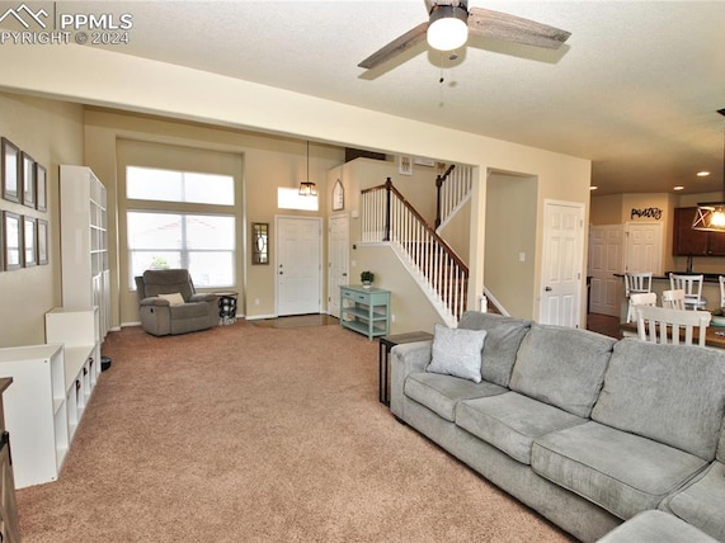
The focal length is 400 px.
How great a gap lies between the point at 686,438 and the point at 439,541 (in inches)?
49.5

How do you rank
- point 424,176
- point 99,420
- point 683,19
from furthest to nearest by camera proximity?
point 424,176 → point 99,420 → point 683,19

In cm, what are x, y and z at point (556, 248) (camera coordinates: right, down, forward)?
(279, -34, 554)

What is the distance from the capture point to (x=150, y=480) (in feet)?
7.91

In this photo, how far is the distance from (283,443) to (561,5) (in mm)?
3222

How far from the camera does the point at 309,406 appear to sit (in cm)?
344

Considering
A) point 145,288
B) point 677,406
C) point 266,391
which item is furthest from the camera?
point 145,288

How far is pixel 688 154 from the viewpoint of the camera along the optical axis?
199 inches

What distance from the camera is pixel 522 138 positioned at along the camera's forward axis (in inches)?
188

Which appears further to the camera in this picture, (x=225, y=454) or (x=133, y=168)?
(x=133, y=168)

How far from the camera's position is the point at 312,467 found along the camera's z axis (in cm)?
251

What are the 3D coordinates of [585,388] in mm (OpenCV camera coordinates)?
(1295, 678, 2233)

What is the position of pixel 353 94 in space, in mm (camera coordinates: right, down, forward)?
(-73, -1592, 3563)

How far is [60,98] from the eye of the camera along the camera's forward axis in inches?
114

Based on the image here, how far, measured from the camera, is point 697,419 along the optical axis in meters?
1.78

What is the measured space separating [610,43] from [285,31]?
2.08 meters

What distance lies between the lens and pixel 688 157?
17.2 feet

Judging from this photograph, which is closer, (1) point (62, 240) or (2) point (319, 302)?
(1) point (62, 240)

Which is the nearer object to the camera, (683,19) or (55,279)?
(683,19)

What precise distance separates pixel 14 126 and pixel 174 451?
2671 millimetres

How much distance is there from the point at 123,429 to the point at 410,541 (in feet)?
7.68

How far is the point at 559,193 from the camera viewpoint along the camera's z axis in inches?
216

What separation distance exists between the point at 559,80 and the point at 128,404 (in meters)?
4.48
